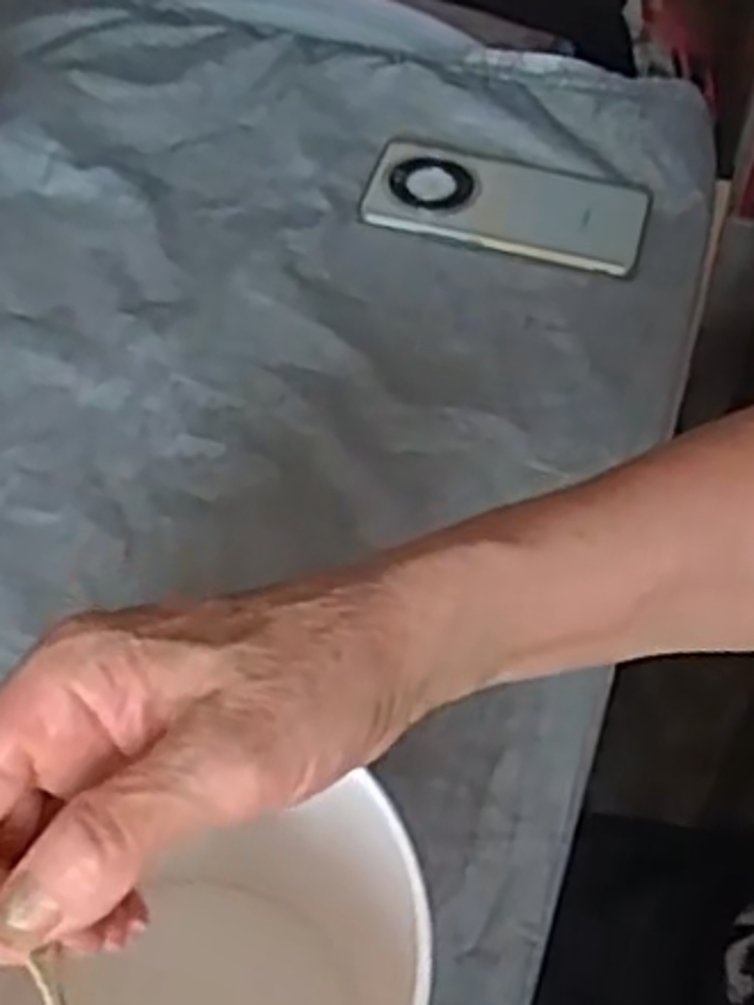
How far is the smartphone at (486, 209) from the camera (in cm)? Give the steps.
Edge pixels: (369, 178), (643, 237)
Actual size across the view: about 16.7 cm
Size in pixels = sqrt((643 - 369)^2 + (237 - 178)^2) = 280 px
Focal length: about 1280 px
Depth = focal length * actual size / size in pixels = 1280 * 16.7 / 280 = 76.3 cm
